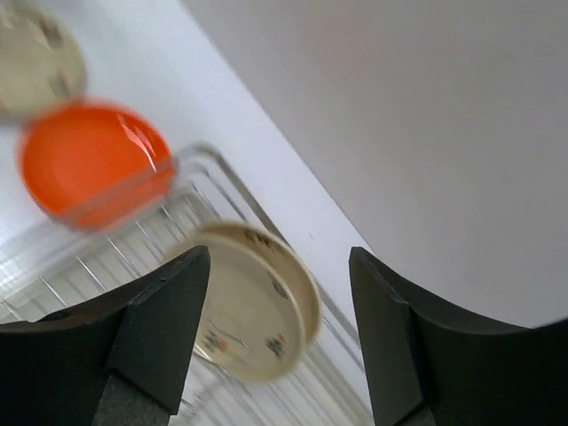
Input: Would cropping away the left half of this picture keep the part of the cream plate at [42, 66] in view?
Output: no
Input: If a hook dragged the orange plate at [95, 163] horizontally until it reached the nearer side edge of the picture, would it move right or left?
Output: left
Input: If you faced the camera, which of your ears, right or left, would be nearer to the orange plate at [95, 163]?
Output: right
